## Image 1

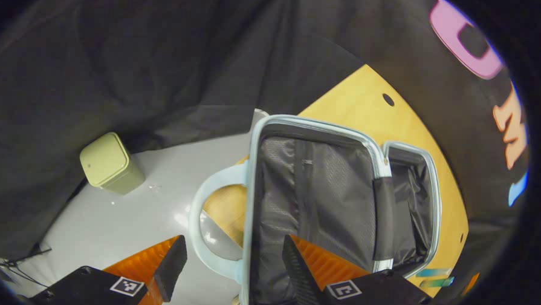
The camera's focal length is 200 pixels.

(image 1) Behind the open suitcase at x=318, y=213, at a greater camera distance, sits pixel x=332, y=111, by 0.17 meters.
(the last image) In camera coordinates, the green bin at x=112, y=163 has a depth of 0.50 meters.
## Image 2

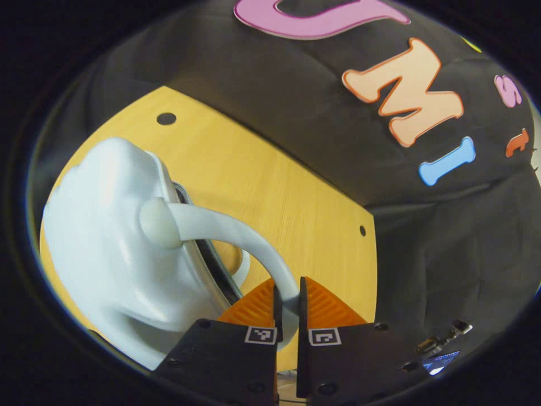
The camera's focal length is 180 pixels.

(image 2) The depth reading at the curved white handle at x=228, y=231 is 0.10 meters.
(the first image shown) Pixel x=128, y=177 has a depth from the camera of 0.60 meters.
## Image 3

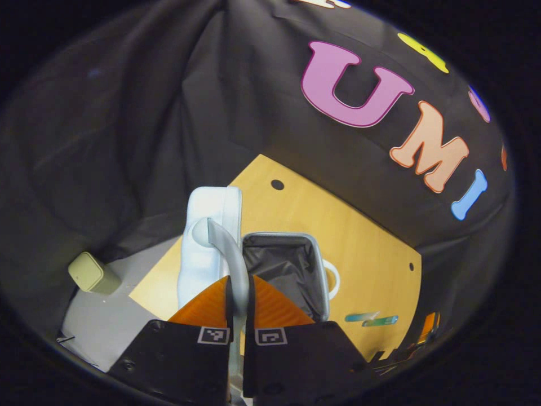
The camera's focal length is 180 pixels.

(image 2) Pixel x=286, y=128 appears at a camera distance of 0.46 meters.
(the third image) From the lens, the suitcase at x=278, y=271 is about 0.42 meters away.
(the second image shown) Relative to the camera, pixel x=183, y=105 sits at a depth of 0.41 meters.
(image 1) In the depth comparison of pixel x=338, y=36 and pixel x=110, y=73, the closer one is pixel x=110, y=73.
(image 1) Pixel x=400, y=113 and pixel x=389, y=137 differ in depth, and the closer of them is pixel x=389, y=137.
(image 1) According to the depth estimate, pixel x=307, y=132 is 0.25 meters from the camera.
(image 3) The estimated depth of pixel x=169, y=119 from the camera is 0.56 meters.
